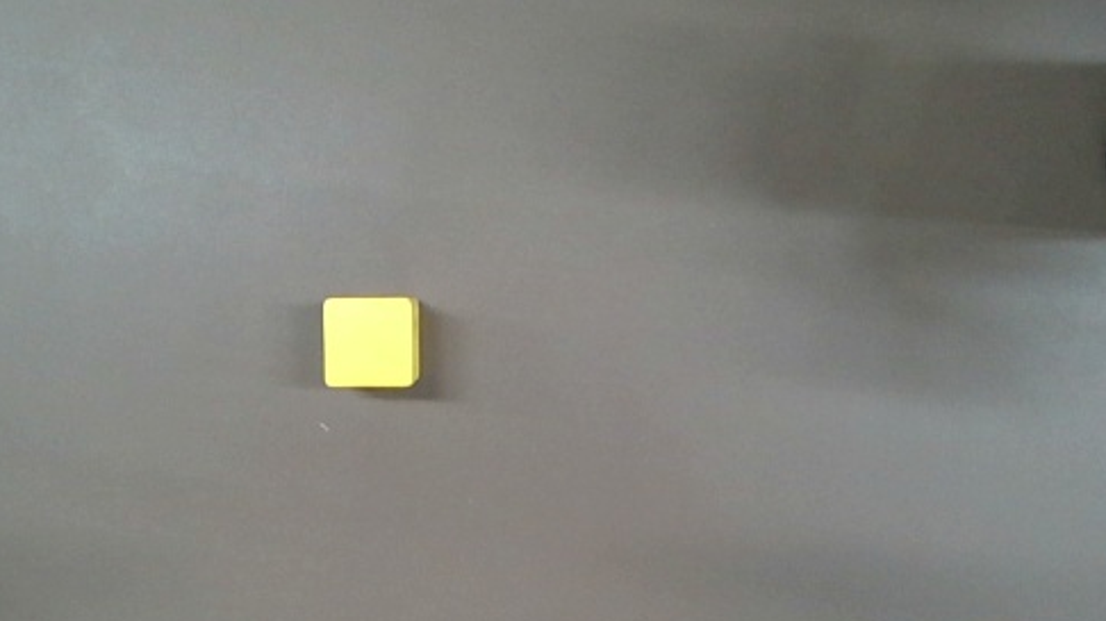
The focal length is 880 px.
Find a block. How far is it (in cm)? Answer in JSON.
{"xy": [369, 344], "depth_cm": 48.8}
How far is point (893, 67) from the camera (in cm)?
50.1
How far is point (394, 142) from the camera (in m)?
0.523
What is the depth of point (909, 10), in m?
0.497
